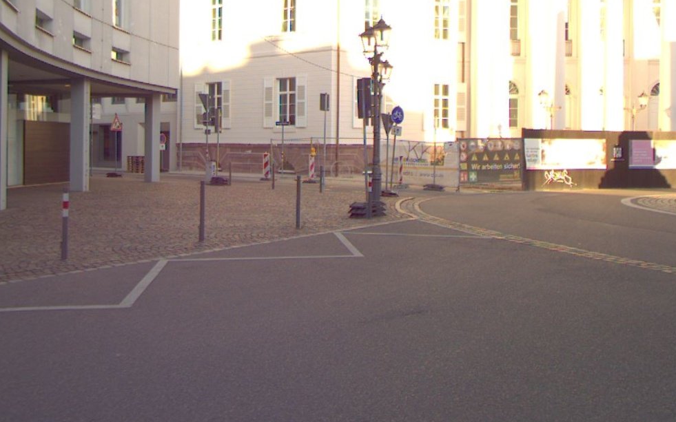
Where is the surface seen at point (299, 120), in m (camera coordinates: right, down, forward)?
(-2.16, -4.74, 36.84)

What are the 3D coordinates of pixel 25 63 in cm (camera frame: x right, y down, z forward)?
(-868, -388, 1770)

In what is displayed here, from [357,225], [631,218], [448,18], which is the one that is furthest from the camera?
[448,18]

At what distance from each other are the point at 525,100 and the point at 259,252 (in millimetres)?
34115

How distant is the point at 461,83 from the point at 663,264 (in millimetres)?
32688

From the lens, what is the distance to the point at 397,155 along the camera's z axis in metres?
28.3

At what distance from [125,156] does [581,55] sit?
27.9 metres

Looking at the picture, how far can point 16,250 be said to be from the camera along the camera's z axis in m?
8.91

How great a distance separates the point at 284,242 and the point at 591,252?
4340 mm

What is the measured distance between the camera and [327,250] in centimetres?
972

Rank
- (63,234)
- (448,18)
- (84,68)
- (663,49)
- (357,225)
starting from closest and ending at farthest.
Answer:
(63,234), (357,225), (84,68), (663,49), (448,18)

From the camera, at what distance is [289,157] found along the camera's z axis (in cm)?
3747

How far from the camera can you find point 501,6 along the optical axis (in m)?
36.5

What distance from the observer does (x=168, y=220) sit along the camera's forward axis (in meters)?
12.8

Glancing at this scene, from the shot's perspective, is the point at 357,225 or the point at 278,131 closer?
the point at 357,225

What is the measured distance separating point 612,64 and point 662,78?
108 inches

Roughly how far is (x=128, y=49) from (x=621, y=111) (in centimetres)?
3011

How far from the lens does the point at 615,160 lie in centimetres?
3254

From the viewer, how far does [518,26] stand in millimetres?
40322

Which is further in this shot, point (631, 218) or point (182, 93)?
point (182, 93)

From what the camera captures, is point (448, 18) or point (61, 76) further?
point (448, 18)

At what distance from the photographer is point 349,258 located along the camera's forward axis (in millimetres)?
9028

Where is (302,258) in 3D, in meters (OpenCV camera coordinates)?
(-0.48, 0.59, 9.03)
